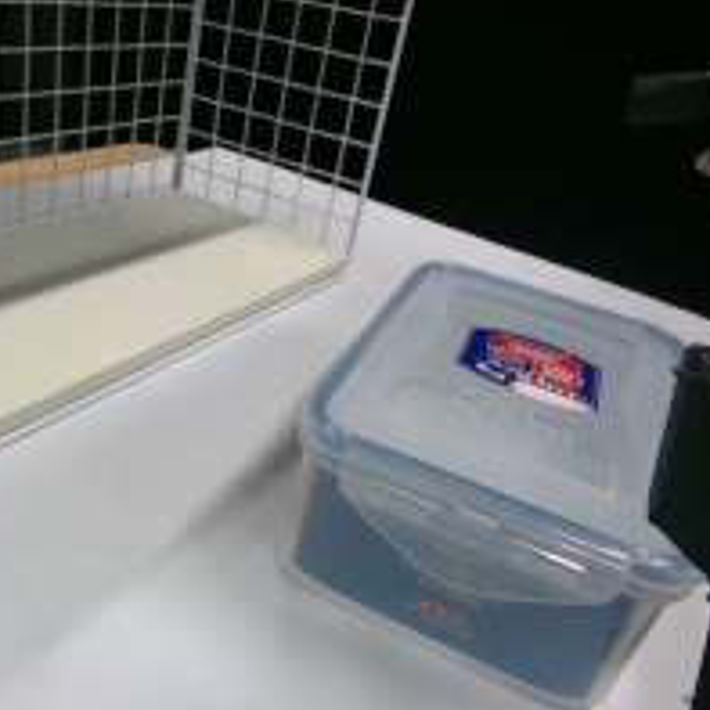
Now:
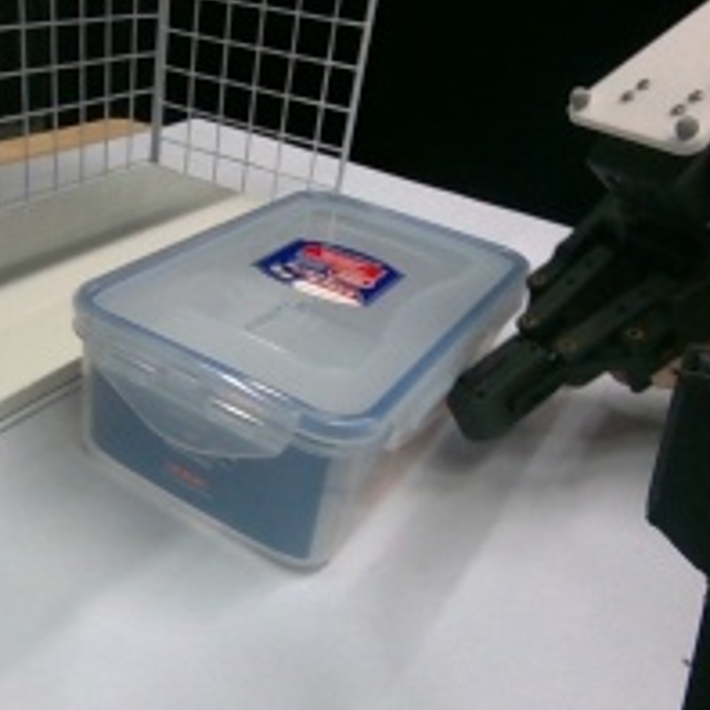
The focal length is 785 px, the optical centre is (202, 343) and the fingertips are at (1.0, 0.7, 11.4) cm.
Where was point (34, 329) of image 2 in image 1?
[58, 341]
